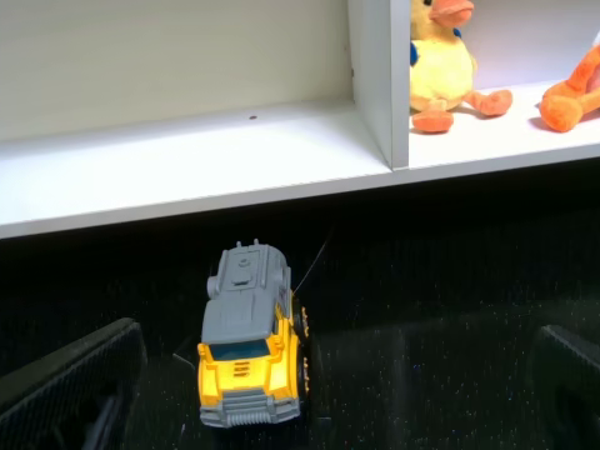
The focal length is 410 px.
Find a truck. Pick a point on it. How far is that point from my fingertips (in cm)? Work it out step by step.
Where the fingertips would meet: at (313, 376), depth ≈ 9.6 cm
Truck: at (255, 330), depth ≈ 21.9 cm
Ahead = object depth − fingertip depth = 21.9 − 9.6 = 12.3 cm
Right of the fingertips ≈ -3.1 cm
Down from the fingertips ≈ 2.1 cm
Total distance = √(ahead² + right² + down²) = √(12.3² + (-3.1)² + 2.1²) = 12.9 cm
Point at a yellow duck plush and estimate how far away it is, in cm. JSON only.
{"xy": [441, 60], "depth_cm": 34.6}
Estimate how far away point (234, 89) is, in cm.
45.5
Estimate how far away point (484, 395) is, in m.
0.246
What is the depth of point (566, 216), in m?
0.393
